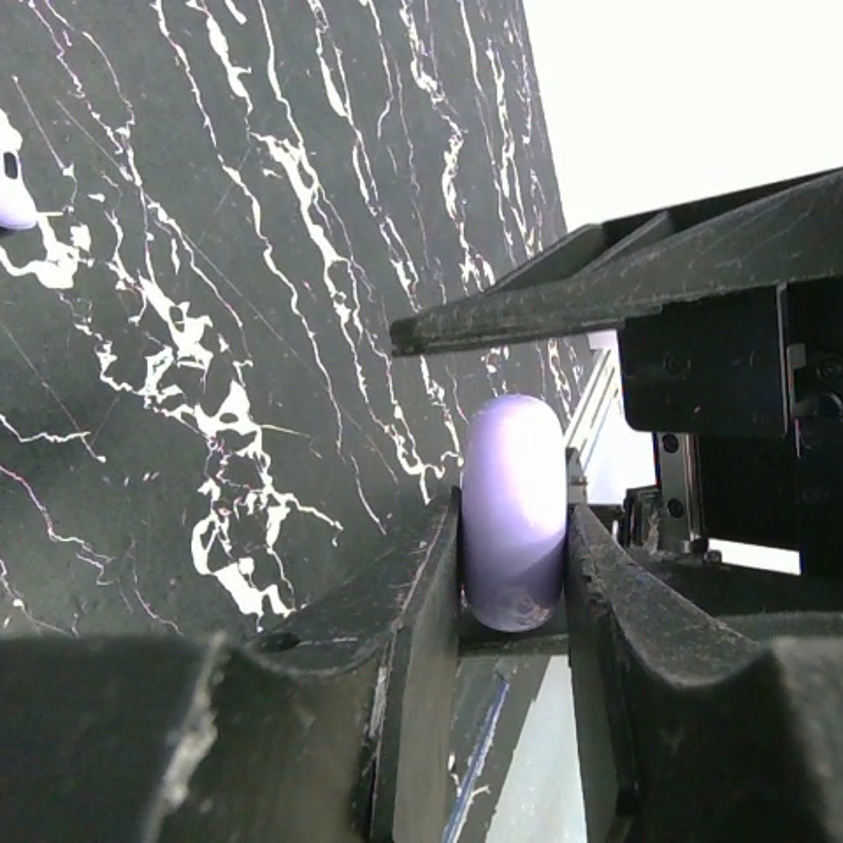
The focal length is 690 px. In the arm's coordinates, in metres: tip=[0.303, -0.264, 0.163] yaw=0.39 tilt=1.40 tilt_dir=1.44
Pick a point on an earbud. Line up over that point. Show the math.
Earbud: pixel (0, 201)
Spot straight below the gripper: (42, 515)
Offset right in the picture ≈ -0.029 m
Offset up in the picture ≈ 0.082 m
Picture right, in the arm's axes = (cos(yaw), sin(yaw)) = (cos(0.39), sin(0.39)) = (0.925, 0.380)
Picture up, in the arm's axes = (-sin(yaw), cos(yaw)) = (-0.380, 0.925)
Move = offset right * picture right + offset up * picture up = -0.029 * (0.925, 0.380) + 0.082 * (-0.380, 0.925) = (-0.058, 0.065) m
New position = tip + move = (0.303, -0.264) + (-0.058, 0.065) = (0.245, -0.199) m
Distance to move = sqrt((-0.058)^2 + 0.065^2) = 0.087 m
Lined up before the move (within 0.02 m)? 0.087 >= 0.02, so no
